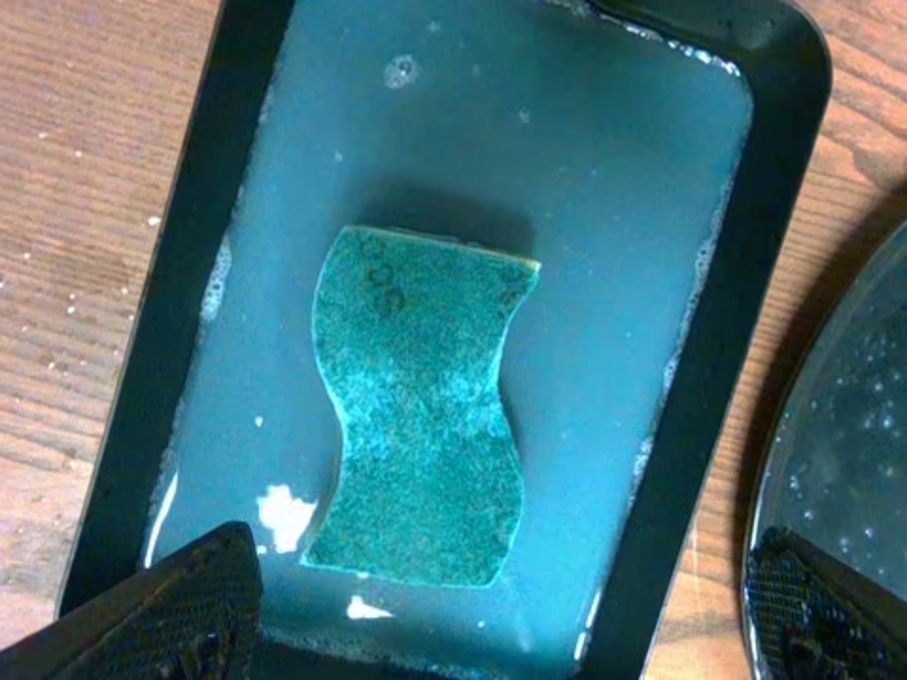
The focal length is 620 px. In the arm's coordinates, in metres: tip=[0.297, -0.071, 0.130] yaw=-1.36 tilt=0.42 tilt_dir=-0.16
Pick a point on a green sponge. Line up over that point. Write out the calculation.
Green sponge: pixel (426, 407)
Where the gripper would land: (450, 422)
Offset right in the picture ≈ -0.008 m
Offset up in the picture ≈ 0.005 m
Picture right, in the arm's axes = (cos(yaw), sin(yaw)) = (cos(-1.36), sin(-1.36)) = (0.209, -0.978)
Picture up, in the arm's axes = (-sin(yaw), cos(yaw)) = (0.978, 0.209)
Move = offset right × picture right + offset up × picture up = -0.008 × (0.209, -0.978) + 0.005 × (0.978, 0.209) = (0.003, 0.009) m
Goal = tip + move = (0.297, -0.071) + (0.003, 0.009) = (0.300, -0.062) m
Length of the move = √(0.003² + 0.009²) = 0.009 m
Already lined up (within 0.02 m)? 0.009 < 0.02, so yes
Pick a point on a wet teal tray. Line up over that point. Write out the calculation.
Wet teal tray: pixel (756, 284)
Where the gripper would land: (450, 422)
Offset right in the picture ≈ 0.110 m
Offset up in the picture ≈ 0.047 m
Picture right, in the arm's axes = (cos(yaw), sin(yaw)) = (cos(-1.36), sin(-1.36)) = (0.209, -0.978)
Picture up, in the arm's axes = (-sin(yaw), cos(yaw)) = (0.978, 0.209)
Move = offset right × picture right + offset up × picture up = 0.110 × (0.209, -0.978) + 0.047 × (0.978, 0.209) = (0.069, -0.098) m
Goal = tip + move = (0.297, -0.071) + (0.069, -0.098) = (0.366, -0.169) m
Length of the move = √(0.069² + (-0.098)²) = 0.120 m
Already lined up (within 0.02 m)? 0.120 ≥ 0.02, so no
